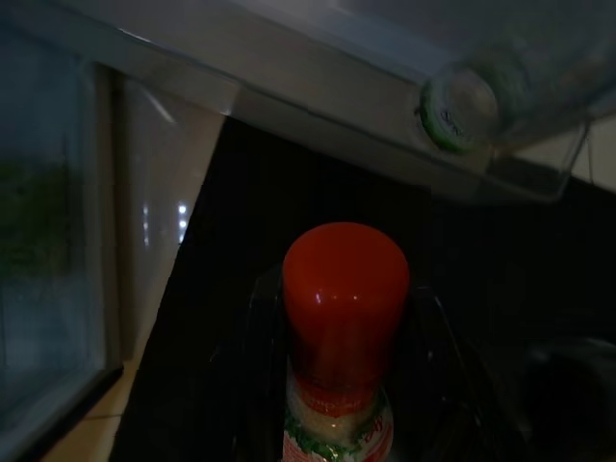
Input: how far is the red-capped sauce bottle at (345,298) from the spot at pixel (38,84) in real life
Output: 52.7 centimeters
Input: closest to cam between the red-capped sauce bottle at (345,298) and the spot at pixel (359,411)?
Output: the red-capped sauce bottle at (345,298)
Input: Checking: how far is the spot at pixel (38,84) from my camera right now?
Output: 44.1 centimeters
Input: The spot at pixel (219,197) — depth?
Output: 57.9 centimeters
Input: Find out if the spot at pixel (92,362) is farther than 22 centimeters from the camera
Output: yes
